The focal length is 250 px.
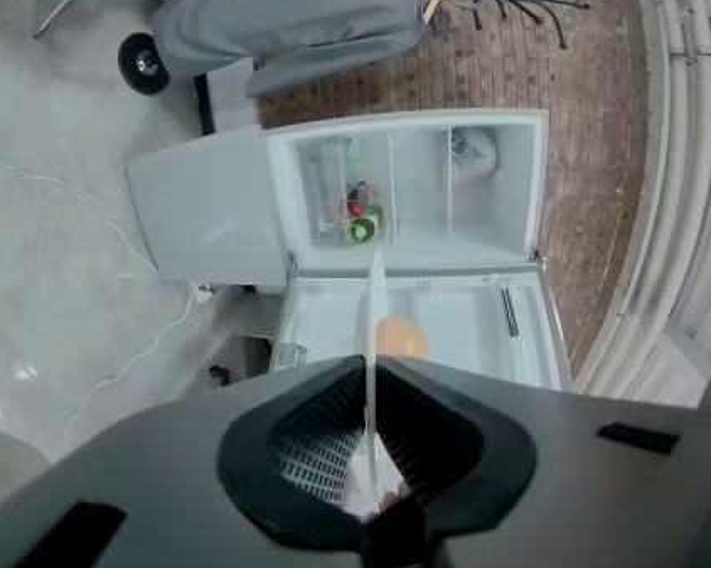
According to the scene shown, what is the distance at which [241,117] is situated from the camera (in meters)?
1.08

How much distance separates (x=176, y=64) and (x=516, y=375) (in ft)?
4.70

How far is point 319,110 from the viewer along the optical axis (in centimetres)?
104.5

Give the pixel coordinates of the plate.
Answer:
[374,332]

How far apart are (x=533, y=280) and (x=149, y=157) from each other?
131.5 cm

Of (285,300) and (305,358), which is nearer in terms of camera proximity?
(305,358)

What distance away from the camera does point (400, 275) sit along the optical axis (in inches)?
29.41

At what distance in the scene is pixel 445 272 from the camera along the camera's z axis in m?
0.72

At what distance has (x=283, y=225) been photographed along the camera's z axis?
2.642ft

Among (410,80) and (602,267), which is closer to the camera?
(410,80)

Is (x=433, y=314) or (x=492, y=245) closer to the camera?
(x=433, y=314)

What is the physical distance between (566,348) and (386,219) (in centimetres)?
173.9

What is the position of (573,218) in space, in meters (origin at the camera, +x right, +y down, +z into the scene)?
(1.206, -0.313, 1.098)

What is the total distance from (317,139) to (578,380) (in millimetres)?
2637

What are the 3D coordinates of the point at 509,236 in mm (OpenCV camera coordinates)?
(542, -150, 794)

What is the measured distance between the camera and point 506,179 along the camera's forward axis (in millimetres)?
745

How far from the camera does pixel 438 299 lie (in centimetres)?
69.8

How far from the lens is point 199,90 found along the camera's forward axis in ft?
3.32
